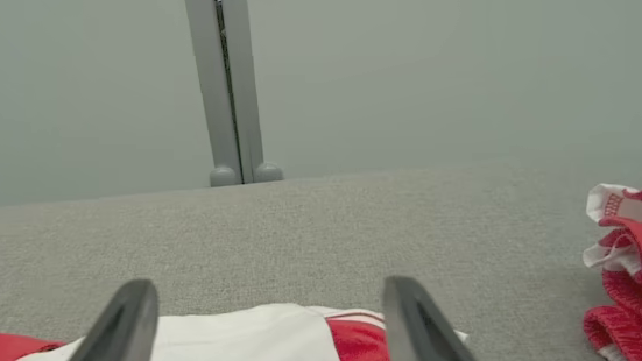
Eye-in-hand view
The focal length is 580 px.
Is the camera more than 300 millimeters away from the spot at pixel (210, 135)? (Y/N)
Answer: Y
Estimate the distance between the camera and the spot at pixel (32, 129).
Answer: 791 millimeters
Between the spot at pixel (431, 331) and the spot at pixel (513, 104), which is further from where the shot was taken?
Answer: The spot at pixel (513, 104)
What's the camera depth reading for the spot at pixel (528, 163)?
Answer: 480 millimeters
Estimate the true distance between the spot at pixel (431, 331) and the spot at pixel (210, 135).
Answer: 750 millimeters
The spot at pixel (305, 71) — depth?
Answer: 785 millimeters
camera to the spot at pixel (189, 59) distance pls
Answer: 772 millimeters
